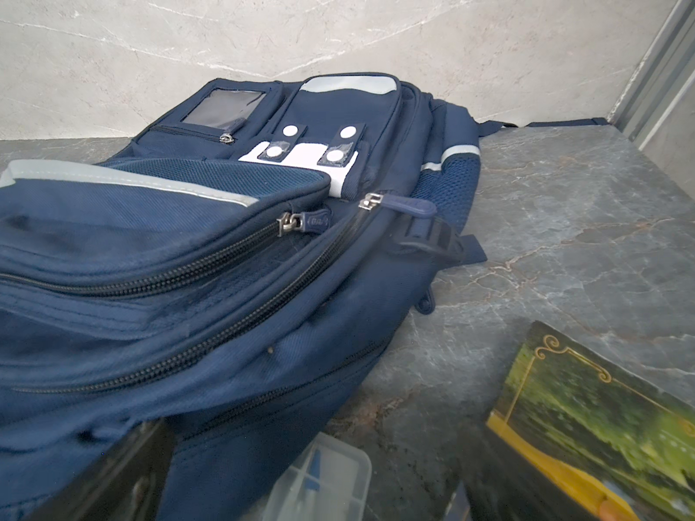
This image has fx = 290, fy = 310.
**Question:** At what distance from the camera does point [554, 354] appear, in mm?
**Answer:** Approximately 181 mm.

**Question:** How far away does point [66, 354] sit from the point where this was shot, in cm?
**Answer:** It's roughly 10.0 cm from the lens.

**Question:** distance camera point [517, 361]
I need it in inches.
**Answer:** It's roughly 6.9 in from the lens.

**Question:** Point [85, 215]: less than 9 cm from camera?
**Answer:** nope

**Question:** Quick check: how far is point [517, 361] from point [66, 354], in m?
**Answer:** Best guess: 0.215 m.

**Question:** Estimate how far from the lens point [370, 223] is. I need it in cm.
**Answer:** Its depth is about 15.7 cm.

